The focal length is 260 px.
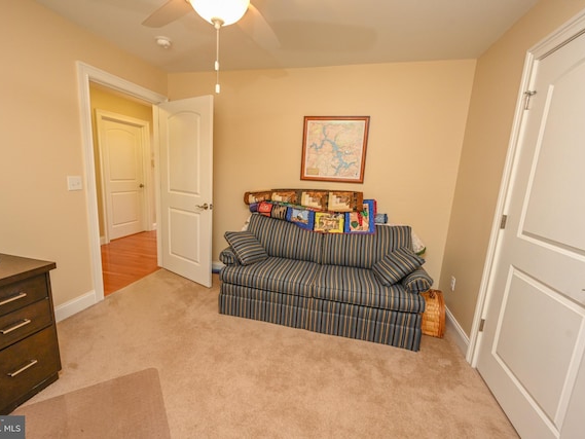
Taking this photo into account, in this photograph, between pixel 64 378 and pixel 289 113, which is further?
pixel 289 113

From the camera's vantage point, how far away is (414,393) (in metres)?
1.61

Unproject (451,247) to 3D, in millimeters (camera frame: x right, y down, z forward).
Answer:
(1508, 262, 2494)

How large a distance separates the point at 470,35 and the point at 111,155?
488 cm

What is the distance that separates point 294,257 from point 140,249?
279 centimetres

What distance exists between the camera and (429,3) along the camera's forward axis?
162 cm

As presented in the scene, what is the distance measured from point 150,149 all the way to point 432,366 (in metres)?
5.30

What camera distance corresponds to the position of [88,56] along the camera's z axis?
2089 millimetres

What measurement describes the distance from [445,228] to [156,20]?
9.48 feet

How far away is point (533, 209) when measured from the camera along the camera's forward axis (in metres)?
1.44

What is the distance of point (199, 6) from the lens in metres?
1.16

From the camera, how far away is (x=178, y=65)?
107 inches

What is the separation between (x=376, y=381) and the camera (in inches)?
66.1

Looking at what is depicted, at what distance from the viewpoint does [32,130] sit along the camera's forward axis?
176 cm

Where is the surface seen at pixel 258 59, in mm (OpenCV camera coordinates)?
(-340, -1580, 2501)

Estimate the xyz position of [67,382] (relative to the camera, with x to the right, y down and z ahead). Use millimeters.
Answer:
(-1349, 976, 1474)

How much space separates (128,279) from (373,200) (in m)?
2.90

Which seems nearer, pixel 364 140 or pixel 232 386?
pixel 232 386

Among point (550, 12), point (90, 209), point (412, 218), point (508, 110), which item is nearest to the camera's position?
point (550, 12)

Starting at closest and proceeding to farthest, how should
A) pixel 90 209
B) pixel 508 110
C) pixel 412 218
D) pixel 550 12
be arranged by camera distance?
pixel 550 12 < pixel 508 110 < pixel 90 209 < pixel 412 218

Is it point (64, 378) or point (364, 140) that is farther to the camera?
point (364, 140)

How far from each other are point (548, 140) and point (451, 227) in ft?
4.17

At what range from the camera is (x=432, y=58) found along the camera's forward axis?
7.79 feet
